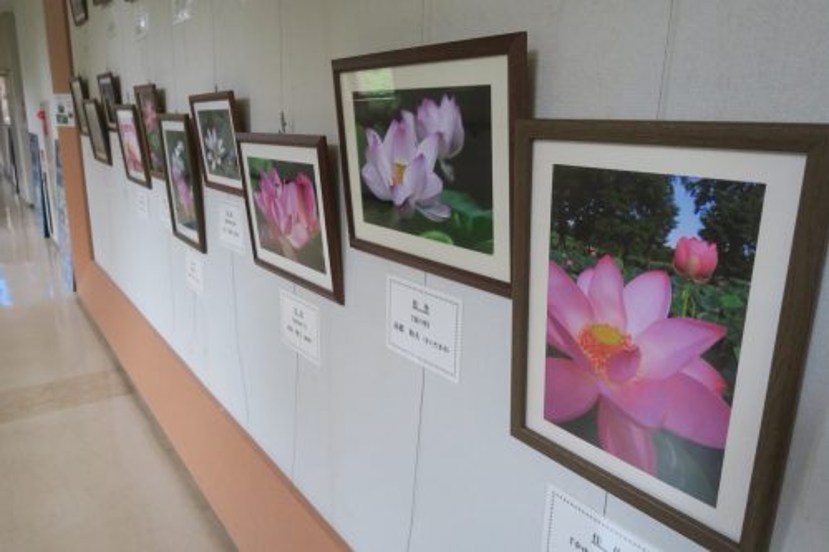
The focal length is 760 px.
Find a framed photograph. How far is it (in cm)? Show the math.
Position in the image: (435, 153)
Edges: (431, 47), (438, 272)
Apparent span = sqrt((438 - 431)^2 + (272 - 47)^2) = 225 px
Actual span ≈ 41.2 cm
Depth = focal length * actual span / apparent span = 760 * 41.2 / 225 = 139.2 cm
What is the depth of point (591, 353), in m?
1.15
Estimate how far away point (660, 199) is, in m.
1.01
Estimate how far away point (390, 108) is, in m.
1.45
